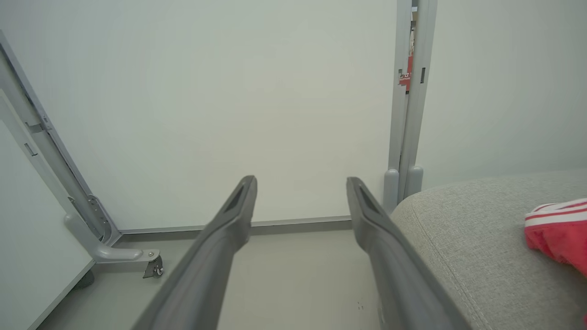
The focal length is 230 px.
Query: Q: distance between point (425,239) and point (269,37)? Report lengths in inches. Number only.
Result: 19.2
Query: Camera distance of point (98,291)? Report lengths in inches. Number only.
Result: 26.1
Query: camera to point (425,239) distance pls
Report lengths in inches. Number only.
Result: 11.9
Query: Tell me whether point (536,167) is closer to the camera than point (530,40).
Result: no
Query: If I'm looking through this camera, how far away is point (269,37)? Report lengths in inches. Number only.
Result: 19.5
